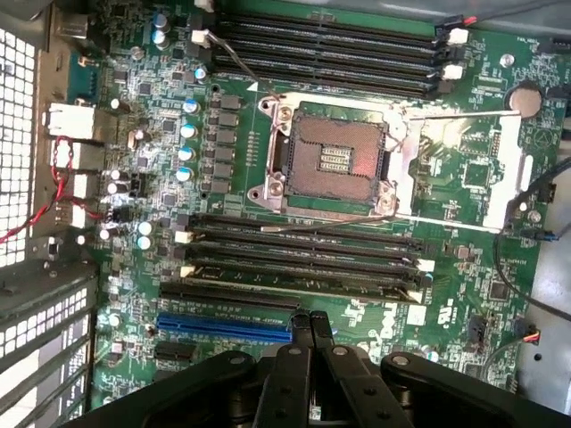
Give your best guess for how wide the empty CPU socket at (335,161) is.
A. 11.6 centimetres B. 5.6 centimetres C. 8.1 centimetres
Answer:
B. 5.6 centimetres
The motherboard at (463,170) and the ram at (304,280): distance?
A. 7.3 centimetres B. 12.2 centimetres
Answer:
B. 12.2 centimetres
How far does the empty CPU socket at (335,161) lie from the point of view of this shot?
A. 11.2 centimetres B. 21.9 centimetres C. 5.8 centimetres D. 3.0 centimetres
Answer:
B. 21.9 centimetres
